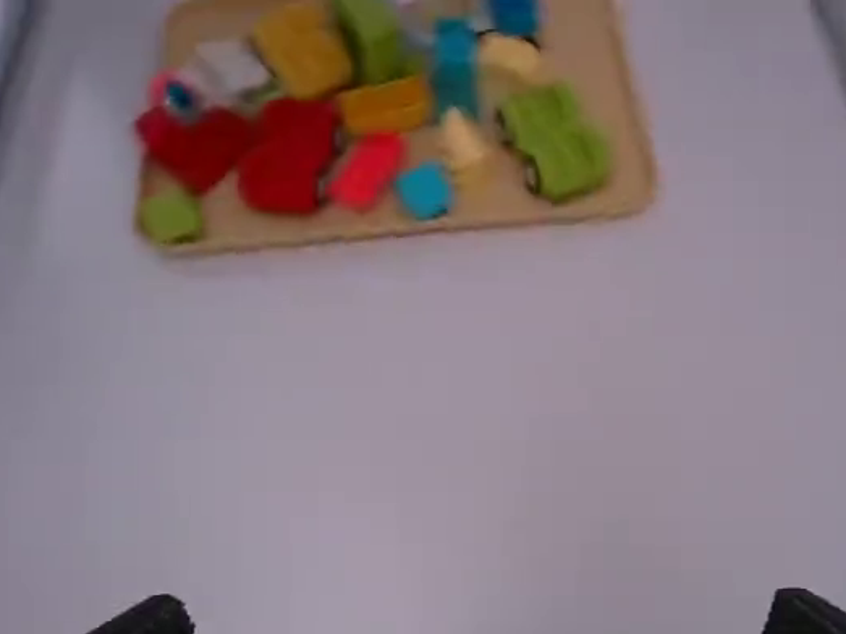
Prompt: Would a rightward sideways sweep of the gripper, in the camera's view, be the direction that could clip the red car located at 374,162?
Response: No

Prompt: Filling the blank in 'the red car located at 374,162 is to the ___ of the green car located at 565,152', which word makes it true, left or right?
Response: Left

